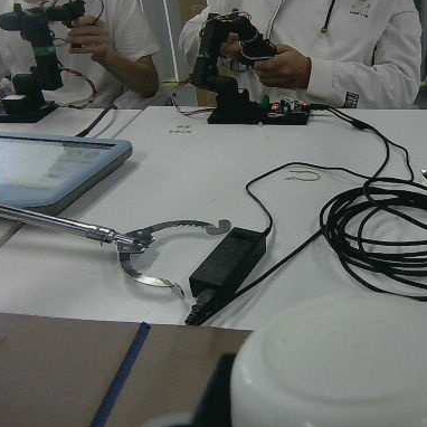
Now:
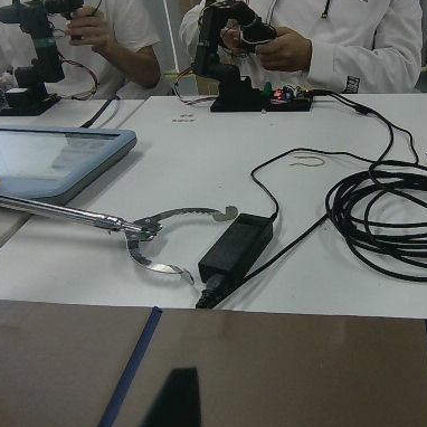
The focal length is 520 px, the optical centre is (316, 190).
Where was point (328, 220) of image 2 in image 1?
[321, 236]
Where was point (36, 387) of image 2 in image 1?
[19, 402]
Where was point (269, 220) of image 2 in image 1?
[263, 235]
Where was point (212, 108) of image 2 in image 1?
[210, 120]
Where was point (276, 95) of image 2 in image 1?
[274, 108]
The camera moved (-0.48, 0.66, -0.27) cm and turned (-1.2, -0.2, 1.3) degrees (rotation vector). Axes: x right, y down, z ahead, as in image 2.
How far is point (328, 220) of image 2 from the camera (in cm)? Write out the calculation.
Match in image 1: (321, 236)
Lens distortion: small
Corrected for the turn = (321, 236) rotated by (1.2, 0.2, -1.3) degrees = (324, 225)
Disparity in y = 225 − 220 = 5 px, too small to triangulate
Estimated depth ≈ 69.7 cm
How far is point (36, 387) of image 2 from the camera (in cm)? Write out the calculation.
Match in image 1: (19, 402)
Lens distortion: small
Corrected for the turn = (19, 402) rotated by (1.2, 0.2, -1.3) degrees = (29, 396)
Disparity in y = 396 − 387 = 9 px, too small to triangulate
Estimated depth ≈ 44.3 cm
